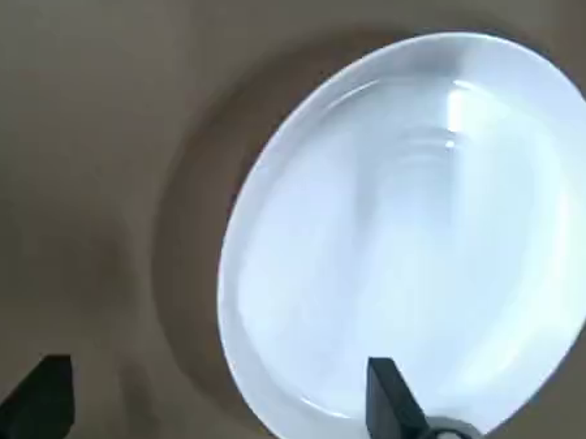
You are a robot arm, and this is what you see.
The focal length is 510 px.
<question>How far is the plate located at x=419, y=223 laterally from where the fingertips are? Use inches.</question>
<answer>Right 3 in</answer>
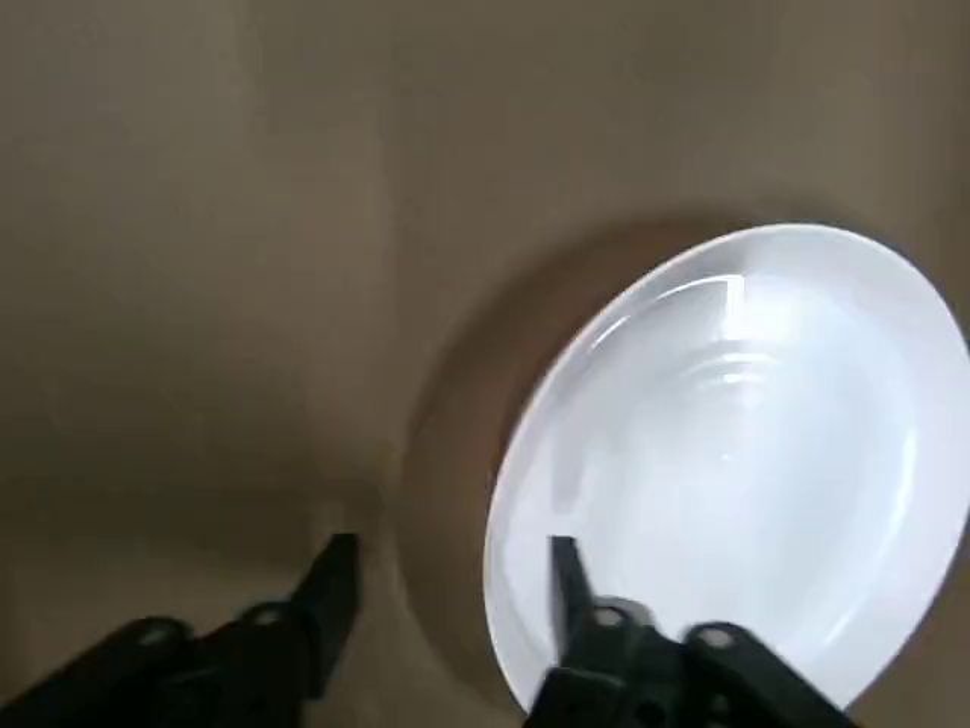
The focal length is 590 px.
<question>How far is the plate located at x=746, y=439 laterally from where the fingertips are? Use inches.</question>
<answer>Right 3 in</answer>
